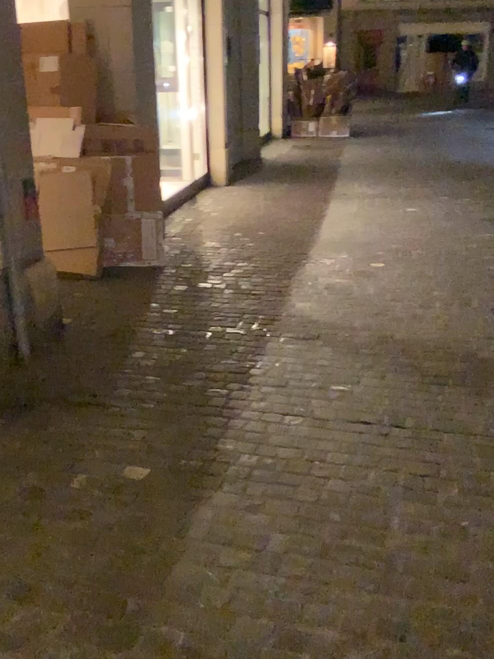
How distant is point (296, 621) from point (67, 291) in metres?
3.14

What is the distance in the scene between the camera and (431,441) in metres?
3.10

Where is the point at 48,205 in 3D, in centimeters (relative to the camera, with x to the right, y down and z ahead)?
(-110, -69, 442)

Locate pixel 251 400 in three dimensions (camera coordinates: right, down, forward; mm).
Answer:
(20, 312, 3470)

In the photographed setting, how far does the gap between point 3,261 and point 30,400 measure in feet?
2.41

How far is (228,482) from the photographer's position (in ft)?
9.15

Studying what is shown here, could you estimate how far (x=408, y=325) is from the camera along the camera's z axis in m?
4.50

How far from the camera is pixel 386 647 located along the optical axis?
1.99m

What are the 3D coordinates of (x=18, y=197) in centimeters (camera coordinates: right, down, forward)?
(-114, -66, 399)

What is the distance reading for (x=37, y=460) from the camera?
116 inches

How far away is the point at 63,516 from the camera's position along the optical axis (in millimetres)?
2578

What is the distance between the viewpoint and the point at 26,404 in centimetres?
343

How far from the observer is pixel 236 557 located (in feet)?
7.75

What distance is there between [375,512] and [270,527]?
359 millimetres

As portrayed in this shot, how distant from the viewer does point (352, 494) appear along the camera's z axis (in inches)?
107
